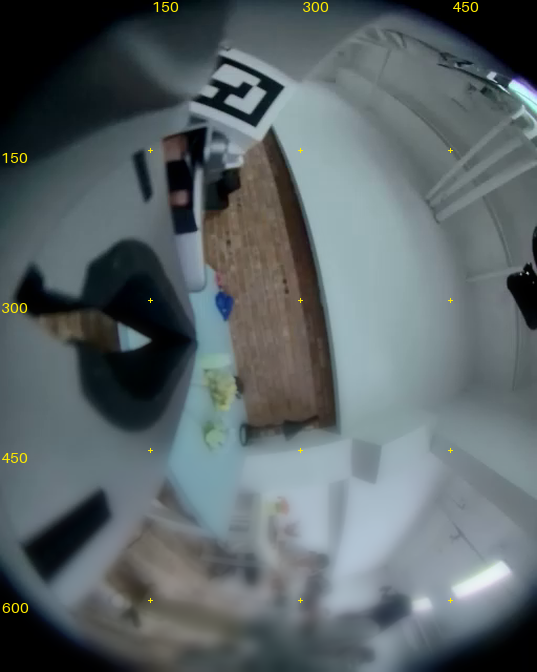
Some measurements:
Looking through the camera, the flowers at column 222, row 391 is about 62.9 centimeters away.
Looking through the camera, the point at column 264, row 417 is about 112.3 centimeters away.
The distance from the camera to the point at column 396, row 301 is 93.7 centimeters.
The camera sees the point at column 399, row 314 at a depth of 94.3 centimeters.
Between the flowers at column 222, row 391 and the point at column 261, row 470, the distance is 80.4 centimeters.
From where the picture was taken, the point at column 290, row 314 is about 107.9 centimeters away.
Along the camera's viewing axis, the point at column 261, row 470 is 94.5 centimeters out.
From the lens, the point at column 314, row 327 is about 108.3 centimeters away.
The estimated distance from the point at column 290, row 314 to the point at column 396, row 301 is 78.0 centimeters.
